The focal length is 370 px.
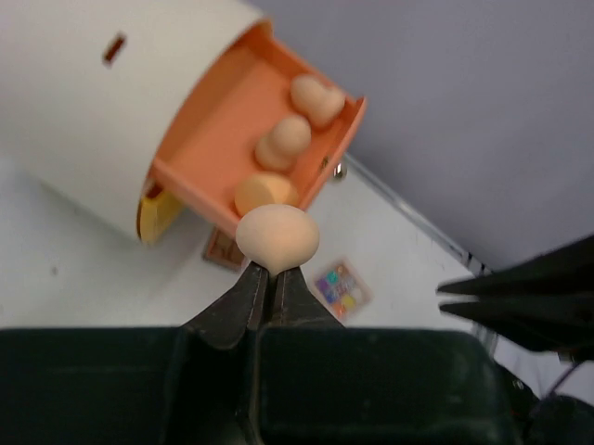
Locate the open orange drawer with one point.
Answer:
[218,134]

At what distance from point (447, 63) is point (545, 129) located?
15.2 centimetres

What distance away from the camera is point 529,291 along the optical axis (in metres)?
0.239

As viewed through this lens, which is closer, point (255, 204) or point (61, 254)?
point (255, 204)

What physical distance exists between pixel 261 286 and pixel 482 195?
56.8 cm

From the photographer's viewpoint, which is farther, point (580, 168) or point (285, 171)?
point (580, 168)

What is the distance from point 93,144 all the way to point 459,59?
444 millimetres

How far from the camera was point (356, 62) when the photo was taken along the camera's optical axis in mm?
541

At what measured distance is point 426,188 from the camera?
2.051 feet

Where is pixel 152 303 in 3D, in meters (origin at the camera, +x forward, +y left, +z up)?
(0.408, 0.154, -0.087)

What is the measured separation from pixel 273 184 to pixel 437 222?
0.480 meters

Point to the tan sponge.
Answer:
(277, 238)

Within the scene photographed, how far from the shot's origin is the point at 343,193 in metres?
0.571

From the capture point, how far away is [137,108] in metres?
0.239

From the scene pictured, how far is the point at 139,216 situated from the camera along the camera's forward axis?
0.287 m

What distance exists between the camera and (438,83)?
0.500 meters

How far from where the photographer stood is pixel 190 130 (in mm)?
306

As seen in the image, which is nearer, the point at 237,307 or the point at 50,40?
the point at 237,307

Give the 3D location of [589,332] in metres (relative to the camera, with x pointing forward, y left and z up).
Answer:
(0.219, -0.182, -0.065)
